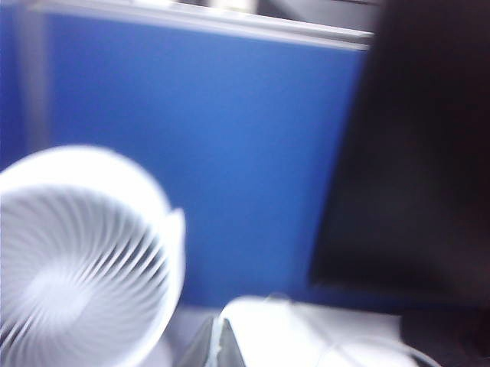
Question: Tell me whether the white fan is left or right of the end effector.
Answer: Left.

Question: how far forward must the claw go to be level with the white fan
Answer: 163 mm.

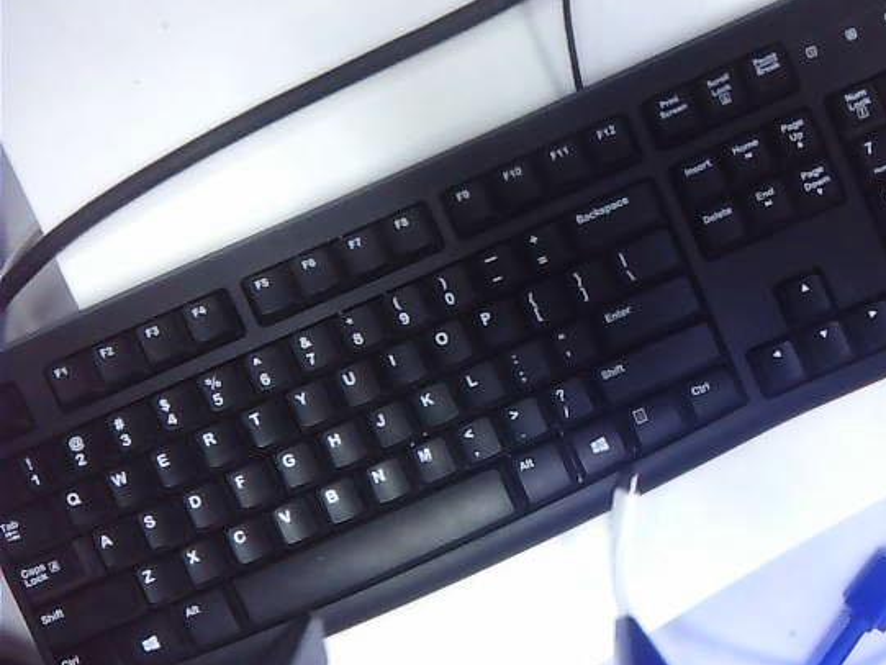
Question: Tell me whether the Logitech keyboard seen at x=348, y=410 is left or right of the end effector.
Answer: Left.

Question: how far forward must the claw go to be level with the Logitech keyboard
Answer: 169 mm.

